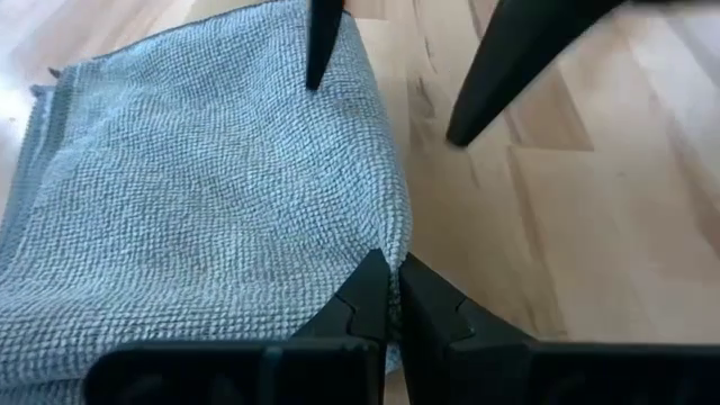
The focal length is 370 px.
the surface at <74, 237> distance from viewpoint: 12.6 cm
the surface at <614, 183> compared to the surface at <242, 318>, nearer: The surface at <242, 318>
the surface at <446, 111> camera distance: 18.3 cm
